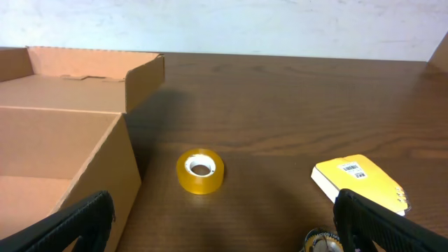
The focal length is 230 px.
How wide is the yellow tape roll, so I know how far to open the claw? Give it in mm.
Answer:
53 mm
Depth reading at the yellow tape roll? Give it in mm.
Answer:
249 mm
